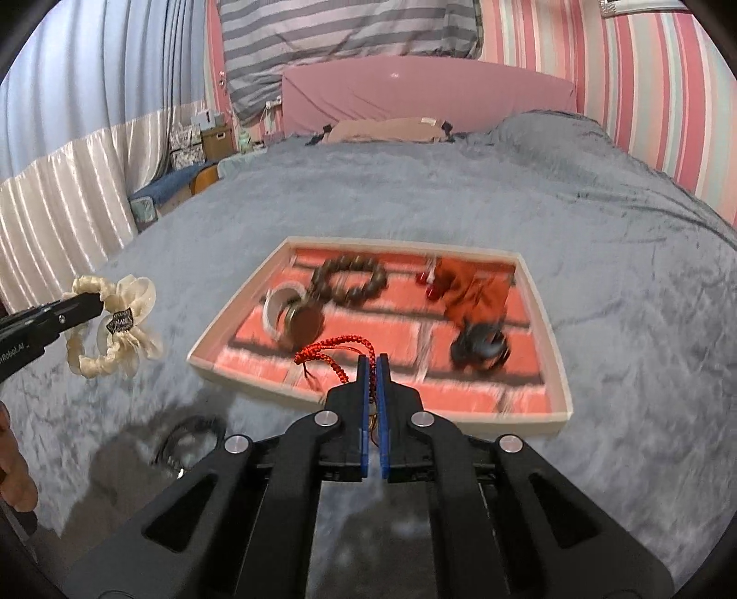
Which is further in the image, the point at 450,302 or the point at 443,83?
the point at 443,83

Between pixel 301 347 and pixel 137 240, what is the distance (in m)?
0.662

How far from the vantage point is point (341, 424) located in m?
0.078

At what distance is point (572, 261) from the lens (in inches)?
14.93

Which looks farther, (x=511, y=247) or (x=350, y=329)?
(x=511, y=247)

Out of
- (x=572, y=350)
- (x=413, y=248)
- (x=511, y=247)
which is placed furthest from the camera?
(x=511, y=247)

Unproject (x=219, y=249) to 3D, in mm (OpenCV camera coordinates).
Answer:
(-276, -82, 473)

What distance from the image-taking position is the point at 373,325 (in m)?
0.300

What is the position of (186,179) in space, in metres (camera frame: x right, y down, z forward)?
(-1.223, -0.763, 1.522)

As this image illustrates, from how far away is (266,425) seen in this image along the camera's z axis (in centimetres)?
20.8

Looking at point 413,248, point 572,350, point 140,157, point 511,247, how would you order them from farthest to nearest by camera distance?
1. point 140,157
2. point 511,247
3. point 413,248
4. point 572,350

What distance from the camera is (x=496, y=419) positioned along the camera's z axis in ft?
0.559

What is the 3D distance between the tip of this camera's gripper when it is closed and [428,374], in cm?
13.3

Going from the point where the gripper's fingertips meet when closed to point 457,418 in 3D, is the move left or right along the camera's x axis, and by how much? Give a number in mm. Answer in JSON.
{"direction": "right", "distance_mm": 60}

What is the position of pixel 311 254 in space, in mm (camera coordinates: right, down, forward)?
(-84, -57, 408)

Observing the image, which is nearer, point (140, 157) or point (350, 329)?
point (350, 329)

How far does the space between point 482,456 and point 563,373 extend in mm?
180

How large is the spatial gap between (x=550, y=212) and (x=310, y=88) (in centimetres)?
172.1

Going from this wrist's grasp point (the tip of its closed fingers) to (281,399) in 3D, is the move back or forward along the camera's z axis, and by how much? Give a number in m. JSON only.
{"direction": "forward", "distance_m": 0.079}

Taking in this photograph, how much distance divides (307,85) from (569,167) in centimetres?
165.6

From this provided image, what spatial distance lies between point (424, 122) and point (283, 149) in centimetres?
84.5

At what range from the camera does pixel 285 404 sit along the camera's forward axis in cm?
21.6

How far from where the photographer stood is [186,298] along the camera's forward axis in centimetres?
35.8

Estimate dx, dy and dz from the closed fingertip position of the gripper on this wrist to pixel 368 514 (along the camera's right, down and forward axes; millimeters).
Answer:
(-1, 112, 19)

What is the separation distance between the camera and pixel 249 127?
1794mm

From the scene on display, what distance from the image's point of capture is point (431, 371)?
0.249 metres

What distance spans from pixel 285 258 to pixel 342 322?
15.6 cm
